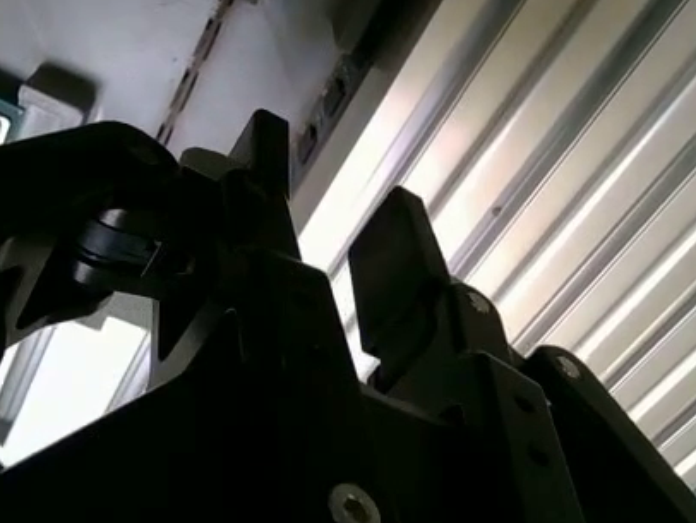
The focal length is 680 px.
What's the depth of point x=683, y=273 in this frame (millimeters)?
240 millimeters from the camera.
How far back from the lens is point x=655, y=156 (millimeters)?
The camera is 213 millimeters from point x=655, y=156.
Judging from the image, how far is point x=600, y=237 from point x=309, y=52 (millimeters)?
Approximately 117 millimeters.
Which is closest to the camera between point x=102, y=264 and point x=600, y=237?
Point x=102, y=264.
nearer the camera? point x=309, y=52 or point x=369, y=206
I'd say point x=309, y=52.
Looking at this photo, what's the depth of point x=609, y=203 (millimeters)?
The depth is 222 millimeters.
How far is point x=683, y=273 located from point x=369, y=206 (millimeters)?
About 112 millimeters apart.
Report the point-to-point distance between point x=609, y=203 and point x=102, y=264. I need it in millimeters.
Approximately 174 millimeters.
